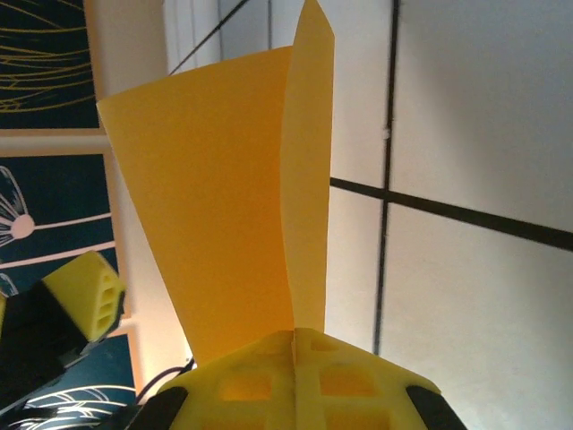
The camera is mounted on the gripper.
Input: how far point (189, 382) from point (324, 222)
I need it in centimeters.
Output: 6.7 cm
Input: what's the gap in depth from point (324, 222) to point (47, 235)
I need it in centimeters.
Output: 47.4 cm
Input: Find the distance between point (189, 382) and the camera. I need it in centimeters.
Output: 6.6 cm
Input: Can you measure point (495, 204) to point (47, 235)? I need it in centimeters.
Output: 68.0 cm
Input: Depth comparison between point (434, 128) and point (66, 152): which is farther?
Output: point (66, 152)
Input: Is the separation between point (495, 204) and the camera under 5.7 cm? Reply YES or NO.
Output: NO
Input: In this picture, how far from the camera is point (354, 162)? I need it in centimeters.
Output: 13.6 cm
